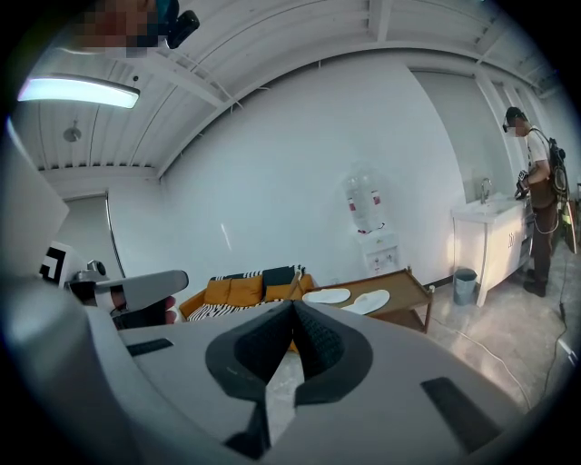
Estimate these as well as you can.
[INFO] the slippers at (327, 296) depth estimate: 73 centimetres
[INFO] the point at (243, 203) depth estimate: 155 centimetres
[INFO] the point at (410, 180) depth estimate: 97 centimetres
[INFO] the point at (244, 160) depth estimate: 144 centimetres
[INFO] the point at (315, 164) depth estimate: 122 centimetres
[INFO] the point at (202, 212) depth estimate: 180 centimetres
